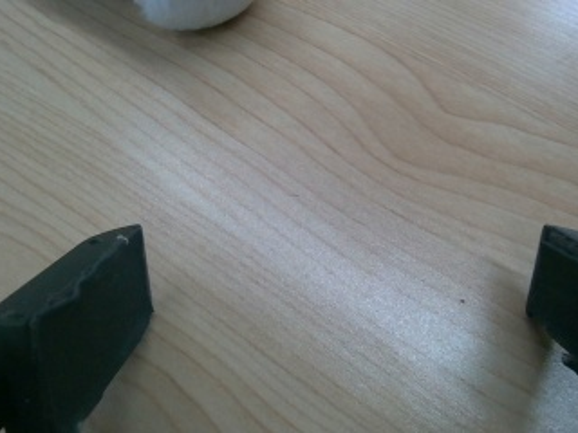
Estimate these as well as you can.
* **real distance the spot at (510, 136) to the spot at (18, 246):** 147mm
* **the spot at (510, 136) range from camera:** 119mm
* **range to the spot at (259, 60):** 137mm
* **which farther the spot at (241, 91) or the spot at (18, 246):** the spot at (241, 91)
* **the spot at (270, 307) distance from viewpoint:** 99mm
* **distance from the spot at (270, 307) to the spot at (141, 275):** 33mm
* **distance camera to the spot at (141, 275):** 82mm
